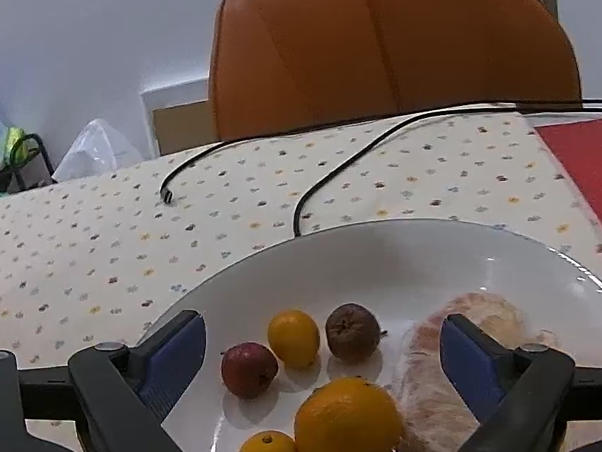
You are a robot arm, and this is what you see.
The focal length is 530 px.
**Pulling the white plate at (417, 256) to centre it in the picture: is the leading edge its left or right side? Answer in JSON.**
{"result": "left"}

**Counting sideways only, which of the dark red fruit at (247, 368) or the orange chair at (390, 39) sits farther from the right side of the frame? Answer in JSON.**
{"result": "the dark red fruit"}

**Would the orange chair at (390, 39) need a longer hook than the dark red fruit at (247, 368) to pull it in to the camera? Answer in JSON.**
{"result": "yes"}

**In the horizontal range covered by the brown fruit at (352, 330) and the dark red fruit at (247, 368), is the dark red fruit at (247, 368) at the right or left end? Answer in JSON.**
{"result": "left"}

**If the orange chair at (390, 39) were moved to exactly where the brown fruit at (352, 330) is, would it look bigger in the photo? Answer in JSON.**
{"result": "yes"}

